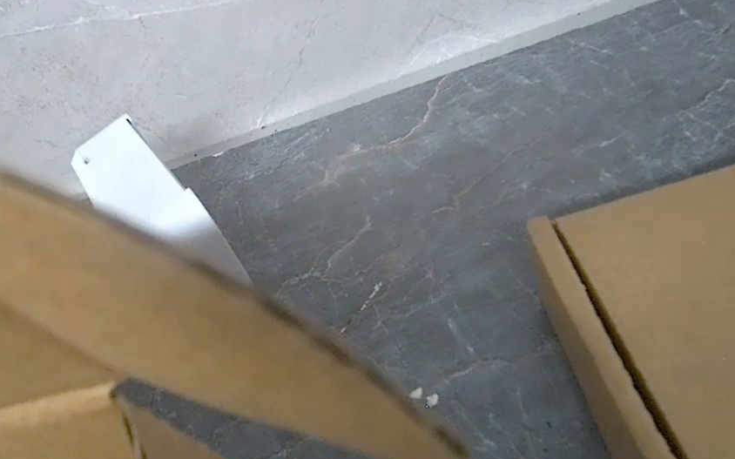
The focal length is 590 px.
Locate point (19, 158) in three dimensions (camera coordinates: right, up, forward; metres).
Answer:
(-0.296, 0.058, 0.448)

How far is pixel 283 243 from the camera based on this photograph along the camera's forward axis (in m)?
0.349

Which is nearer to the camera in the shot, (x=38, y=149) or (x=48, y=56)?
(x=48, y=56)

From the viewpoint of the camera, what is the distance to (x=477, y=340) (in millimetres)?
283

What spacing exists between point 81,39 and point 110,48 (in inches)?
0.82

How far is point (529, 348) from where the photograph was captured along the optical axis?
27.5 centimetres

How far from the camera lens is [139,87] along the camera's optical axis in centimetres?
42.1

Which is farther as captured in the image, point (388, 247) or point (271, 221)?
point (271, 221)

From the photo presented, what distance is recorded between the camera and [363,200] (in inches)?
13.98

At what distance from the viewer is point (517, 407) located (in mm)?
260

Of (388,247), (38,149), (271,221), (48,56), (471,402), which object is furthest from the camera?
(38,149)

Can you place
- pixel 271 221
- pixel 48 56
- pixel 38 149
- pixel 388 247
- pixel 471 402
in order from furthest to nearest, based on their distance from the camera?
pixel 38 149 → pixel 48 56 → pixel 271 221 → pixel 388 247 → pixel 471 402

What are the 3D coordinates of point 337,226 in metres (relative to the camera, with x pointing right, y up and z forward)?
(-0.021, 0.001, 0.347)

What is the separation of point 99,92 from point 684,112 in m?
0.367

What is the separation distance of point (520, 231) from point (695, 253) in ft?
0.316

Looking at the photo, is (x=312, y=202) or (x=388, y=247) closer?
(x=388, y=247)

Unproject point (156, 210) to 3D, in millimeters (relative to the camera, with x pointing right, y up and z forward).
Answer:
(-106, 9, 277)

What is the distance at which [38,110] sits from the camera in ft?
1.382

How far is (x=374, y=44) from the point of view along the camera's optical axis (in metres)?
0.429

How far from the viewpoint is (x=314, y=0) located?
40.1 centimetres

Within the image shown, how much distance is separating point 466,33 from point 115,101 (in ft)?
0.854

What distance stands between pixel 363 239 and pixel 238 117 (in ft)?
0.569

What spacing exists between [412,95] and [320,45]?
76 millimetres
